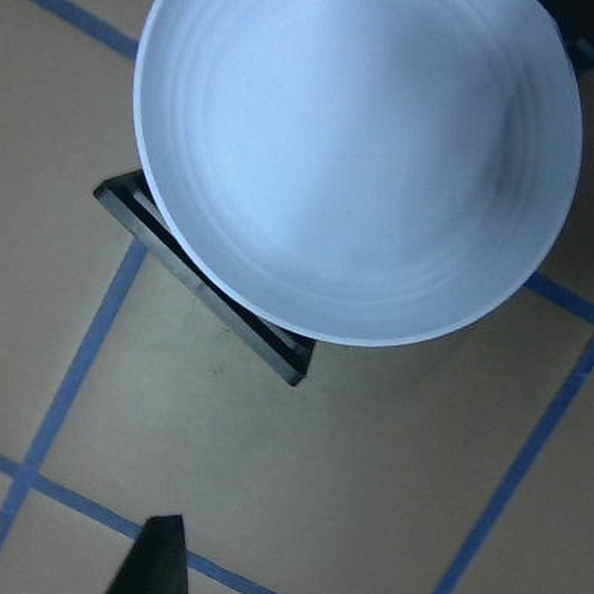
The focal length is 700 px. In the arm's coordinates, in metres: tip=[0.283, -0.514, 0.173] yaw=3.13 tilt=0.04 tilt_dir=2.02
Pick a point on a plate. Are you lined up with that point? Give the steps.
Plate: at (356, 105)
Spot straight below the gripper: (365, 352)
Error right in the image ≈ 0.000 m
Error up in the image ≈ 0.110 m
Image right, in the arm's axes = (cos(yaw), sin(yaw)) = (cos(3.13), sin(3.13)) = (-1.000, 0.012)
Image up, in the arm's axes = (-sin(yaw), cos(yaw)) = (-0.012, -1.000)
Move = error right × image right + error up × image up = 0.000 × (-1.000, 0.012) + 0.110 × (-0.012, -1.000) = (-0.001, -0.110) m
Target = tip + move = (0.283, -0.514) + (-0.001, -0.110) = (0.282, -0.624) m
Distance to move = √((-0.001)² + (-0.110)²) = 0.110 m
Lined up (within 0.02 m)? 0.110 ≥ 0.02, so no
